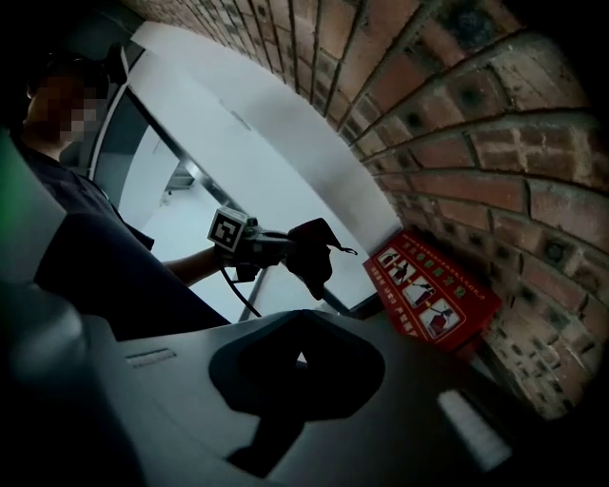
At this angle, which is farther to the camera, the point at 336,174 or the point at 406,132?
the point at 336,174

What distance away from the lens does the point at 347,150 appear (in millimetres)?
410

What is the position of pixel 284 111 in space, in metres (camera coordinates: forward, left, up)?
(0.373, 0.060, 0.427)

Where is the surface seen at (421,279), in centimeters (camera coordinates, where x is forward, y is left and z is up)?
(27.9, -27.9, -8.9)

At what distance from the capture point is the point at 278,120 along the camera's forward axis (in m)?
0.39

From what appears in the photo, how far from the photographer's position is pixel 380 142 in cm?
25.8

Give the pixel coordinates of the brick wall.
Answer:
[494,143]

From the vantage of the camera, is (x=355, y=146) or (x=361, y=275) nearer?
(x=355, y=146)

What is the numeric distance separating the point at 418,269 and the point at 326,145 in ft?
1.48

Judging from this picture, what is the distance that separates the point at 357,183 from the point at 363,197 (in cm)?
5.5

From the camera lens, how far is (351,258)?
74.9 centimetres

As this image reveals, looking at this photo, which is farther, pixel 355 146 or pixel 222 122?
pixel 222 122

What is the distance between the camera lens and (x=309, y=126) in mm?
388

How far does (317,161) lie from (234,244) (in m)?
0.36

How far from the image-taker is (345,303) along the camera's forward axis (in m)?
0.89

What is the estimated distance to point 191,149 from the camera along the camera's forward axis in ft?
1.82

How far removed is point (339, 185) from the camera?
454mm

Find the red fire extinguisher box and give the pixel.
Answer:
(433, 299)

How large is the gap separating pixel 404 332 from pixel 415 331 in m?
0.02
